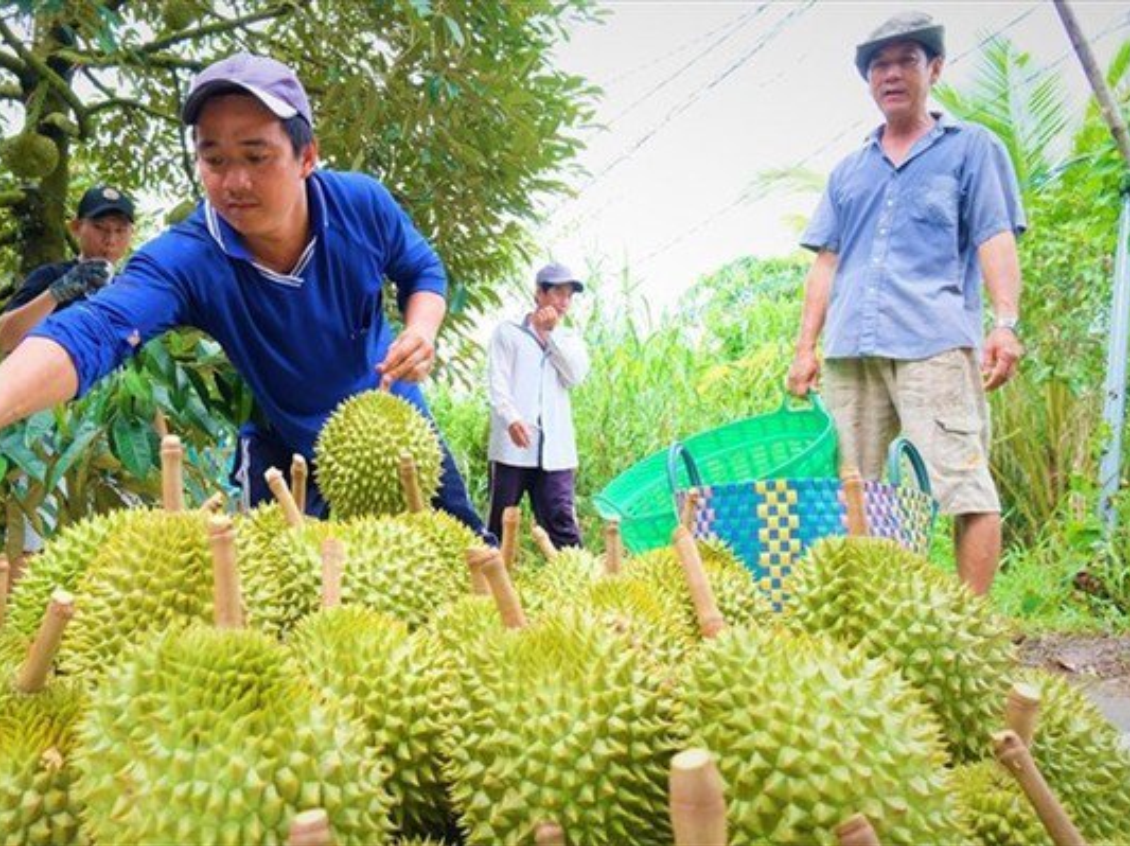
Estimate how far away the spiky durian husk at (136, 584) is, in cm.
91.7
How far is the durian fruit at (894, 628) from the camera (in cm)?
87.4
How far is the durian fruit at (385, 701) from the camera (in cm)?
81.3
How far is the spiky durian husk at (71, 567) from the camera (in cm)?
109.3
